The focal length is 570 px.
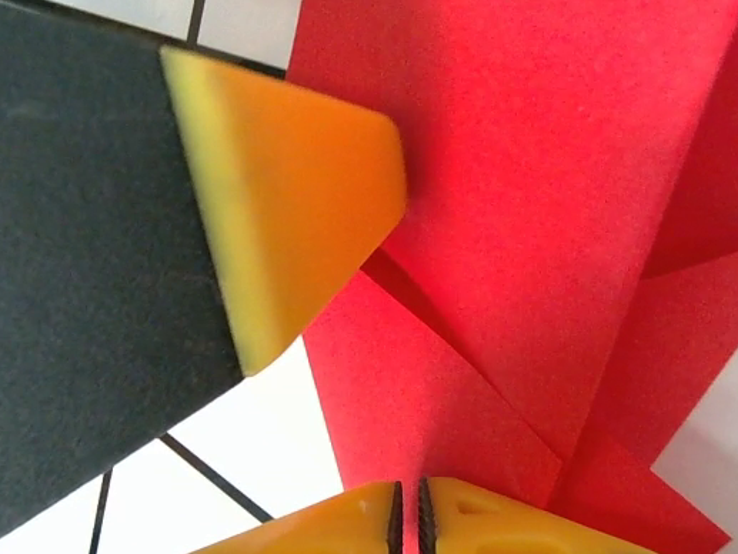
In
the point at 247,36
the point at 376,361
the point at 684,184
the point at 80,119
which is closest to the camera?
the point at 80,119

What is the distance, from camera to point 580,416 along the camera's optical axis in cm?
7.5

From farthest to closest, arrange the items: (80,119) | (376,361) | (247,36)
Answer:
(247,36), (376,361), (80,119)

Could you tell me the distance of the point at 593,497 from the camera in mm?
75

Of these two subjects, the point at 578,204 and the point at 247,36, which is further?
the point at 247,36

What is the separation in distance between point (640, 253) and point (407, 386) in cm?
4.1

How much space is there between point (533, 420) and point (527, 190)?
32 mm

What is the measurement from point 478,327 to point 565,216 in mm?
20

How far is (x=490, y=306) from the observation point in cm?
8.1

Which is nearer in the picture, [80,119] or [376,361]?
[80,119]

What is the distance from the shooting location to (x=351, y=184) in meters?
0.075

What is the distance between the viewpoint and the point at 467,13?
0.078 m

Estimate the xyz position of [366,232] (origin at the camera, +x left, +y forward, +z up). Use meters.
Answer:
(0.000, 0.079, 0.006)

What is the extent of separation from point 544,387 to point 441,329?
0.018 m

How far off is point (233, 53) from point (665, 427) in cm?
11.9

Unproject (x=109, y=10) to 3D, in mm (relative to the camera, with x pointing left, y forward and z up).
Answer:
(71, 160, 73)

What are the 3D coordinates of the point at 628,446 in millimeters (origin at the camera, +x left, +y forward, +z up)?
(-38, 78, -24)

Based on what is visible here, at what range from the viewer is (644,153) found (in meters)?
0.067

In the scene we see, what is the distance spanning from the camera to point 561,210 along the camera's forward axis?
73mm

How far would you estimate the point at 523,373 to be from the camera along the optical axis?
0.079 metres

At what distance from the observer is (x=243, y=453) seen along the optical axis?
0.462 feet

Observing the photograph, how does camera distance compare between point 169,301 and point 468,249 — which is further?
point 468,249
